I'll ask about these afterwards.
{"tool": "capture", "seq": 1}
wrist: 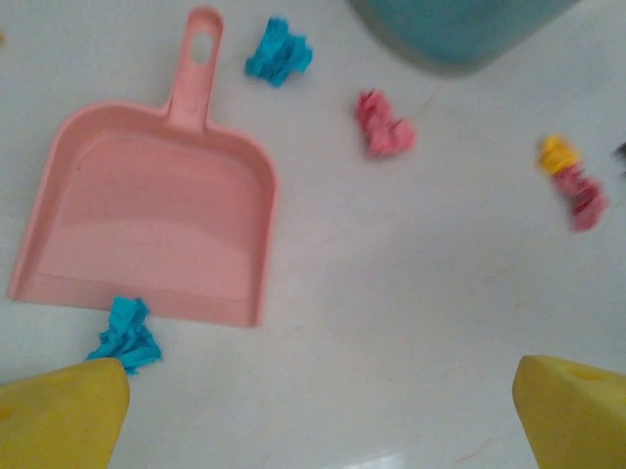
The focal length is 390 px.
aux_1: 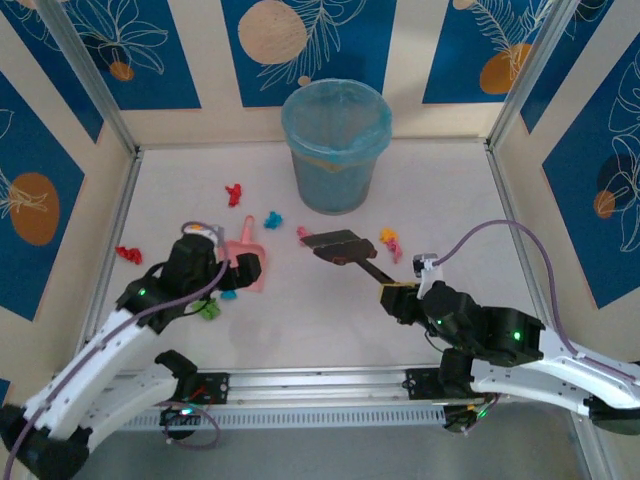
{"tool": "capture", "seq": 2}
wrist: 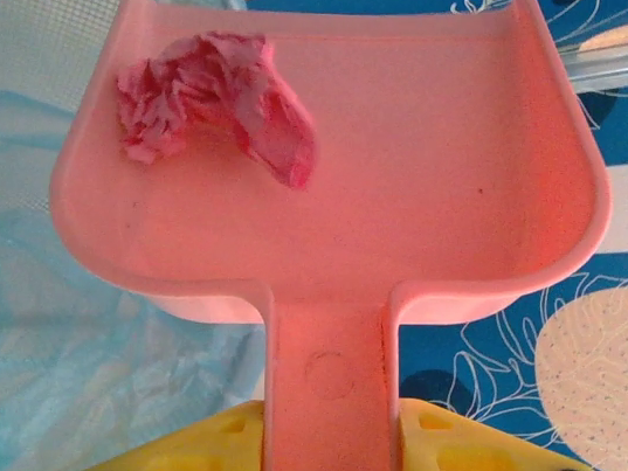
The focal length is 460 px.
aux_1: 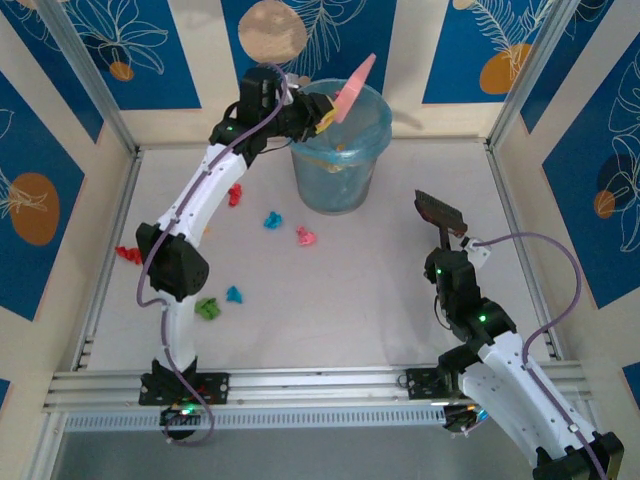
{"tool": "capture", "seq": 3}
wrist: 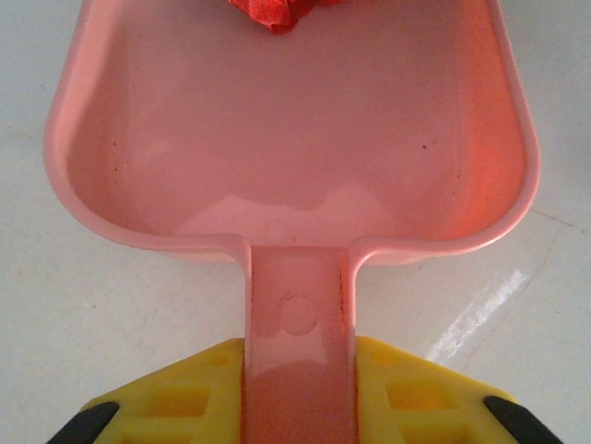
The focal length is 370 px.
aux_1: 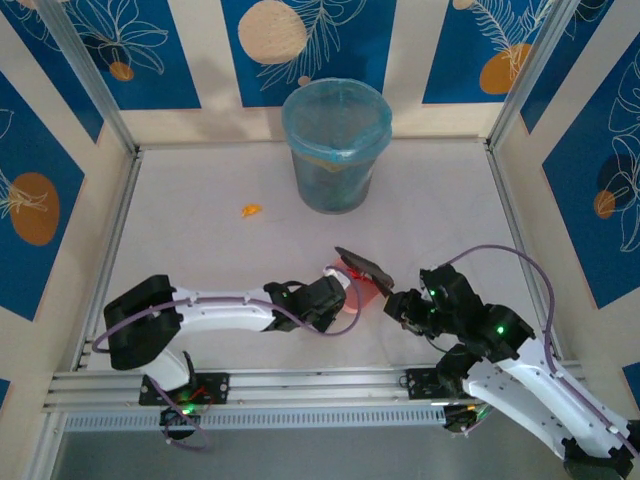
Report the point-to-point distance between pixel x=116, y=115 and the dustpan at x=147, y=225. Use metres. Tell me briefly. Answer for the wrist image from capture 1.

About 0.071 m.

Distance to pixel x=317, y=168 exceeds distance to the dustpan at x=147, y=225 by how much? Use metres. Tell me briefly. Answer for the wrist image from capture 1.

It's 0.059 m deeper.

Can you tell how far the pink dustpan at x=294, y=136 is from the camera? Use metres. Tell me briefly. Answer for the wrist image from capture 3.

Somewhere near 0.142 m.

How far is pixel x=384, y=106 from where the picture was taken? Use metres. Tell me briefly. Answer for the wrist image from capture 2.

Approximately 0.155 m.

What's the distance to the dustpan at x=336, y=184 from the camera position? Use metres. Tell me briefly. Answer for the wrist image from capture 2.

Looks like 0.144 m.

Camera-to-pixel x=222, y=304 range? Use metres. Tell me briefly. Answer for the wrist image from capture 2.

0.099 m from the camera.

